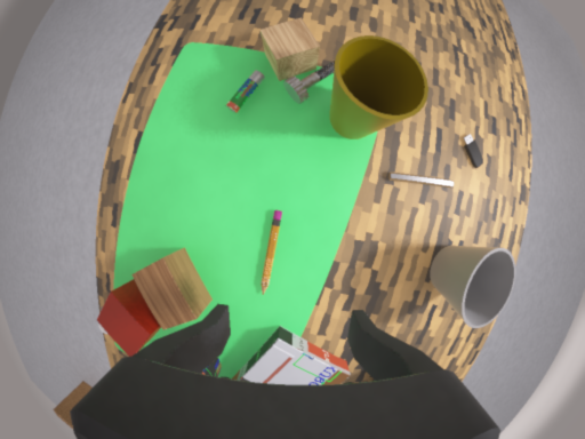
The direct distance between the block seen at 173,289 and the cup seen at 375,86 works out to 27 centimetres.
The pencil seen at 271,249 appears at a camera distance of 22 centimetres.
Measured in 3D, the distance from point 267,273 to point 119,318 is 17 centimetres.
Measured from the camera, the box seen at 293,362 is 22 centimetres away.
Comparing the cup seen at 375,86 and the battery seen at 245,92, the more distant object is the battery.
